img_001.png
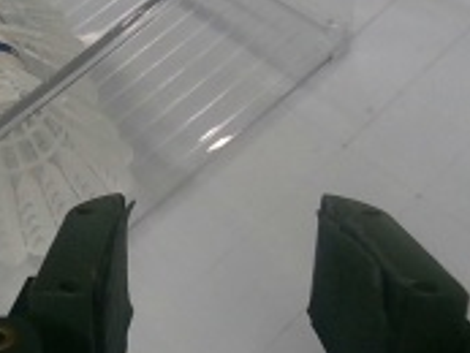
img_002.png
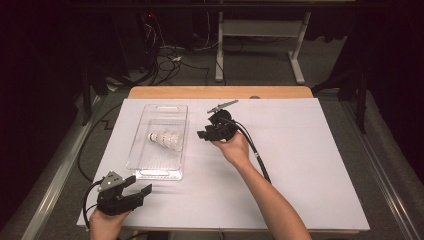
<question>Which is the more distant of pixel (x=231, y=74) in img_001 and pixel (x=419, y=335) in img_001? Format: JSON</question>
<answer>{"value": "pixel (x=231, y=74) in img_001"}</answer>
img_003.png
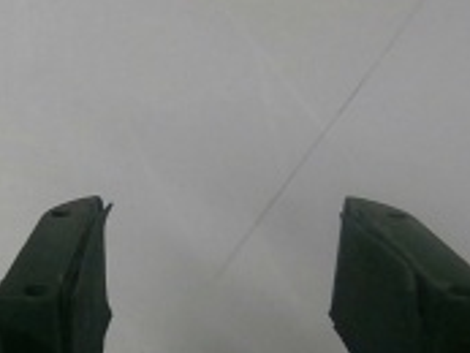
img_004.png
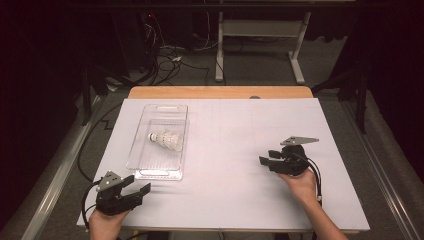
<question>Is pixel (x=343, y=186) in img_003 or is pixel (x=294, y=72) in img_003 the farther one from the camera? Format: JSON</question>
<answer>{"value": "pixel (x=294, y=72) in img_003"}</answer>
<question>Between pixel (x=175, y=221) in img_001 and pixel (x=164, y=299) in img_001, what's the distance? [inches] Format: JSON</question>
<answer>{"value_in": 1.1}</answer>
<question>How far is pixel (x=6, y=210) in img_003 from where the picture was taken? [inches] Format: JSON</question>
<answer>{"value_in": 6.7}</answer>
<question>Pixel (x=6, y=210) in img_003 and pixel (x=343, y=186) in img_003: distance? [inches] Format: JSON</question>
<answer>{"value_in": 3.8}</answer>
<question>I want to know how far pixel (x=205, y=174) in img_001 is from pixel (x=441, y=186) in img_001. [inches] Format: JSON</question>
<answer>{"value_in": 3.0}</answer>
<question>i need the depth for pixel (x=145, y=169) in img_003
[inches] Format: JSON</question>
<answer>{"value_in": 6.8}</answer>
